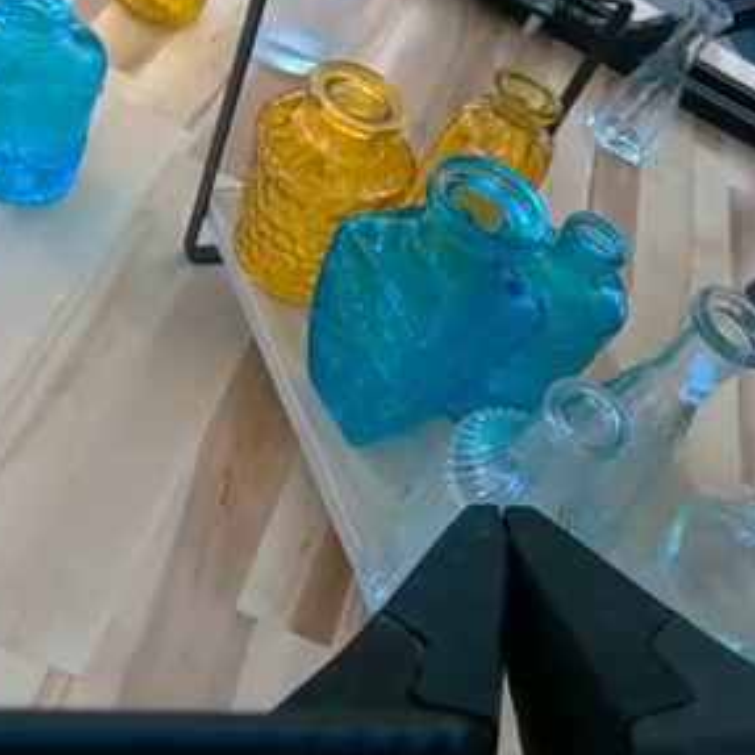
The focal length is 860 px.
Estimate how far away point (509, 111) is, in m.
0.394
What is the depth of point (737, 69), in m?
0.893
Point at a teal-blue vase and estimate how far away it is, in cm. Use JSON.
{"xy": [24, 56], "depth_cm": 37.4}
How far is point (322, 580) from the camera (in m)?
0.385
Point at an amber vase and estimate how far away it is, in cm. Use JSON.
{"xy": [330, 174], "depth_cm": 35.4}
